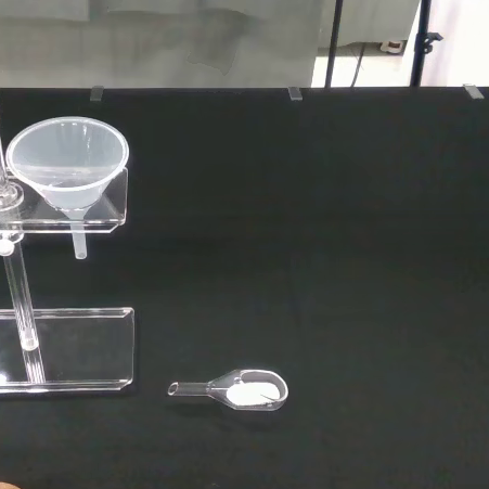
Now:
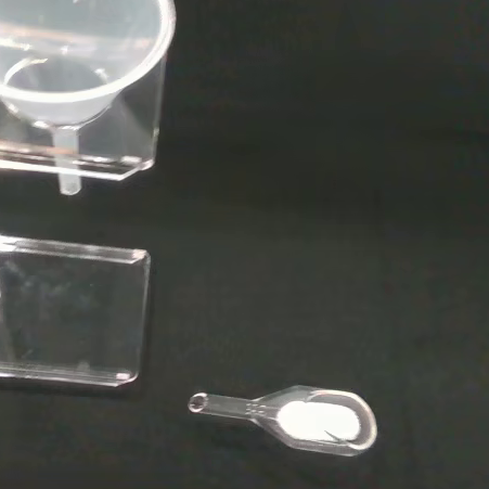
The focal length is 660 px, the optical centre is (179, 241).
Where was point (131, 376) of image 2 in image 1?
[129, 380]
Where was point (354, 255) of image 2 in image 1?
[271, 298]
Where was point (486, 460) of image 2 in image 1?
[365, 407]
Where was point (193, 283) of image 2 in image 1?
[165, 325]
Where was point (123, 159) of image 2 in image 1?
[109, 220]
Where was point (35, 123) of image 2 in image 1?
[61, 209]
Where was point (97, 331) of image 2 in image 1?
[103, 358]
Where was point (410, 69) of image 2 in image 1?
[303, 182]
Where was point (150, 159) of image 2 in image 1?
[121, 219]
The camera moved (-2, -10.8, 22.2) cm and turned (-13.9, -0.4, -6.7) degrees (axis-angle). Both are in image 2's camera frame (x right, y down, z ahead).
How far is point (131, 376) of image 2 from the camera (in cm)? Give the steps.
Same point in image 1: (129, 380)
Lens distortion: small
Without the rotation = (129, 380) rotated by (13.9, 0.4, 6.7) degrees = (128, 212)
Shift in y = 212 - 376 = -164 px
Pixels from centre = 212 - 241 = -29 px
Depth = (focal length × move down - pixels from centre × move ahead) / shift = (660 × (-10.8) - (-29) × 22.2) / (-164) = (-7128 - (-643.8)) / (-164) = -6484.2 / (-164) = 39.5 cm
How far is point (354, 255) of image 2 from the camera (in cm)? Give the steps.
Same point in image 1: (271, 298)
Lens distortion: small
Without the rotation = (271, 298) rotated by (13.9, 0.4, 6.7) degrees = (278, 148)
Shift in y = 148 - 255 = -107 px
Pixels from centre = 148 - 241 = -93 px
Depth = (focal length × move down - pixels from centre × move ahead) / shift = (660 × (-10.8) - (-93) × 22.2) / (-107) = (-7128 - (-2064.6)) / (-107) = -5063.4 / (-107) = 47.3 cm
